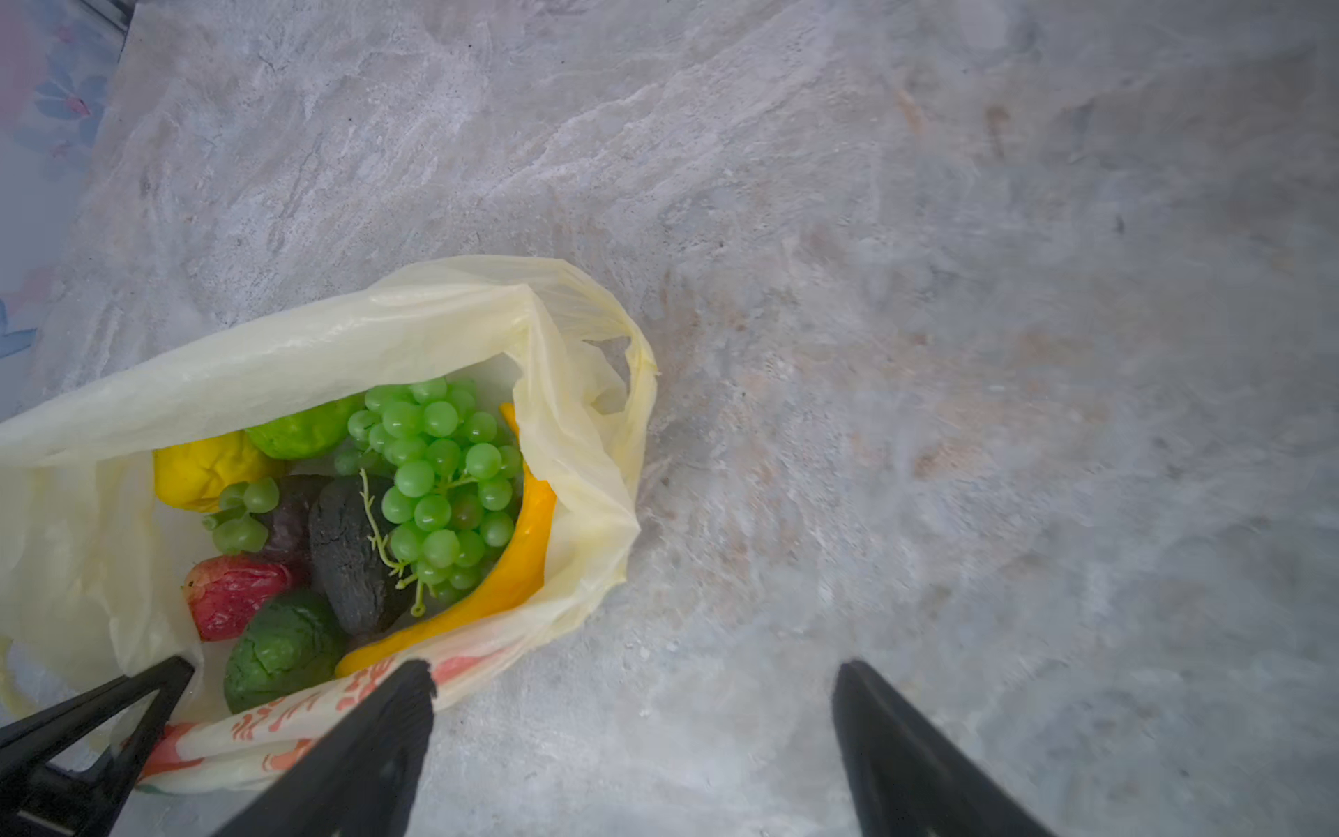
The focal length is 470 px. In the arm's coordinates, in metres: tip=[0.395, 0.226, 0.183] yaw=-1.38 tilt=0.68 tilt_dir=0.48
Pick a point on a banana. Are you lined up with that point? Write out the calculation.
Banana: pixel (507, 573)
Where the gripper would land if lowered vertically: (711, 578)
Gap right in the picture ~ -0.103 m
Gap up in the picture ~ 0.003 m
Picture right, in the arm's axes = (cos(yaw), sin(yaw)) = (cos(-1.38), sin(-1.38)) = (0.190, -0.982)
Picture up, in the arm's axes = (-sin(yaw), cos(yaw)) = (0.982, 0.190)
Move = gap right * picture right + gap up * picture up = -0.103 * (0.190, -0.982) + 0.003 * (0.982, 0.190) = (-0.017, 0.102) m
New position = tip + move = (0.395, 0.226) + (-0.017, 0.102) = (0.378, 0.328) m
Distance to move = sqrt((-0.017)**2 + 0.102**2) = 0.103 m
Lined up (within 0.02 m)? 0.103 >= 0.02, so no
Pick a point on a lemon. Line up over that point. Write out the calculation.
Lemon: pixel (197, 469)
Where the gripper would land if lowered vertically: (711, 578)
Gap right in the picture ~ -0.287 m
Gap up in the picture ~ 0.053 m
Picture right, in the arm's axes = (cos(yaw), sin(yaw)) = (cos(-1.38), sin(-1.38)) = (0.190, -0.982)
Picture up, in the arm's axes = (-sin(yaw), cos(yaw)) = (0.982, 0.190)
Move = gap right * picture right + gap up * picture up = -0.287 * (0.190, -0.982) + 0.053 * (0.982, 0.190) = (-0.002, 0.292) m
New position = tip + move = (0.395, 0.226) + (-0.002, 0.292) = (0.393, 0.518) m
Distance to move = sqrt((-0.002)**2 + 0.292**2) = 0.292 m
Already lined up (within 0.02 m)? 0.292 >= 0.02, so no
